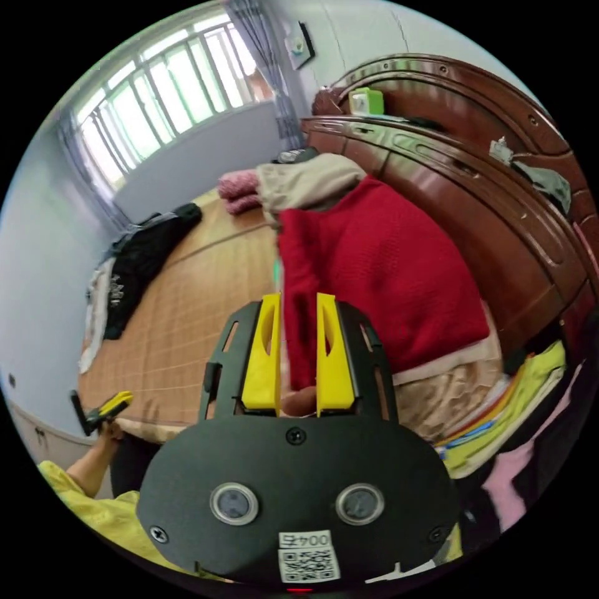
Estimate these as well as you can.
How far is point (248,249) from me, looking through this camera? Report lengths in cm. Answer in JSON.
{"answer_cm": 74.7}
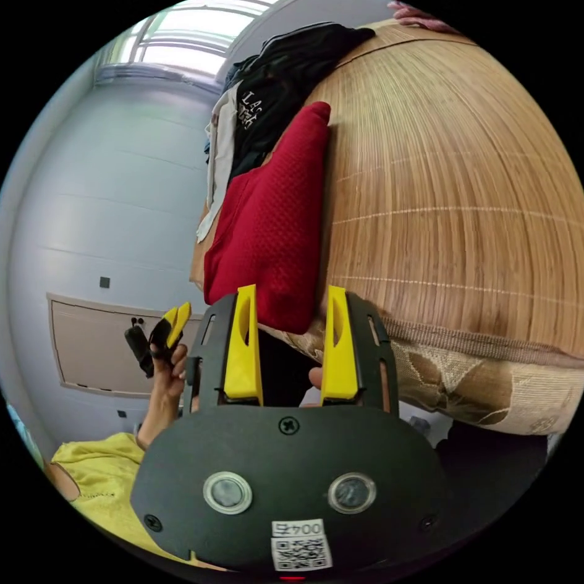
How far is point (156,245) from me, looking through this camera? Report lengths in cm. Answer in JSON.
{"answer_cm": 140.9}
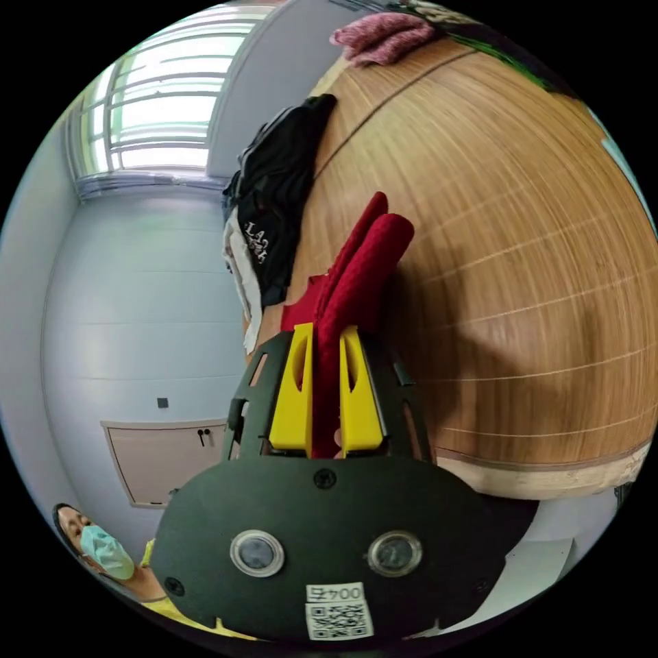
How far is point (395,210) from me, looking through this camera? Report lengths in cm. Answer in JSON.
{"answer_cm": 29.0}
